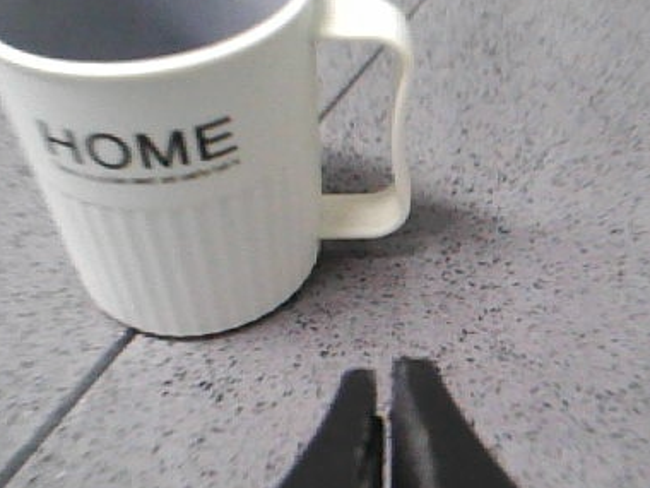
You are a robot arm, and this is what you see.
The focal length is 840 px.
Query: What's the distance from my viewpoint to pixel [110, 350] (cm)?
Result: About 25 cm.
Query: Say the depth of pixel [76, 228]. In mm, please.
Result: Its depth is about 220 mm.
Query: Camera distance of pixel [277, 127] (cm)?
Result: Around 20 cm.
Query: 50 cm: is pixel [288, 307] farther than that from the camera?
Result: nope
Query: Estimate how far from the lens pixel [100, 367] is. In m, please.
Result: Depth: 0.24 m.
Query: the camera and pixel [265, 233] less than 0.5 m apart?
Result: yep
